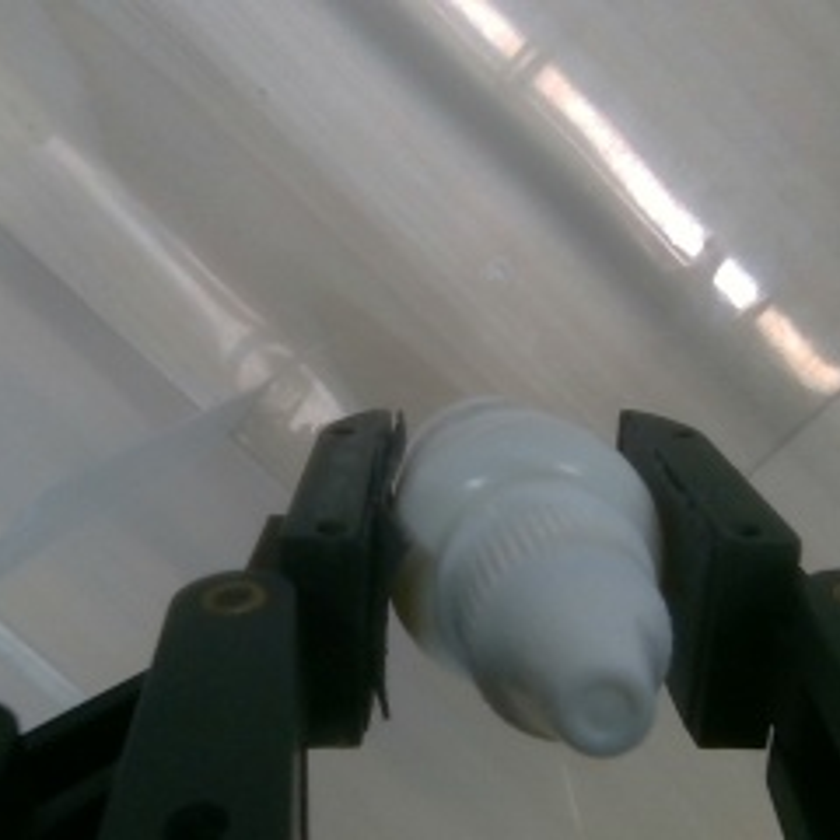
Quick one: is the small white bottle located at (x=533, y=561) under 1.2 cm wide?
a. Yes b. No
b. No

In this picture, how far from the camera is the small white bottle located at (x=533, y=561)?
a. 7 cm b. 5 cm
a. 7 cm

